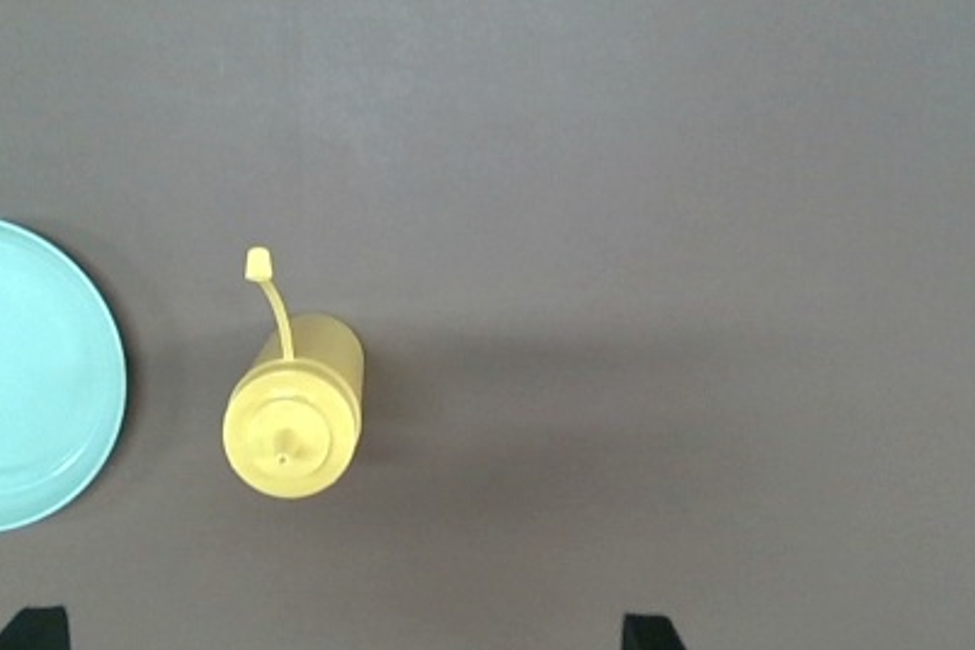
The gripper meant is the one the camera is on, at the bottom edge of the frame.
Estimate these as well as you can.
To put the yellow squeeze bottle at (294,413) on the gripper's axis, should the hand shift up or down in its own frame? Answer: The gripper should go down.
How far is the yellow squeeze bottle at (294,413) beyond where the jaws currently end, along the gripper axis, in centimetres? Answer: Estimated 25.8 centimetres.
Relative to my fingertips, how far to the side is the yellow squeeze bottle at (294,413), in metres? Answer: Close to 0.041 metres left.
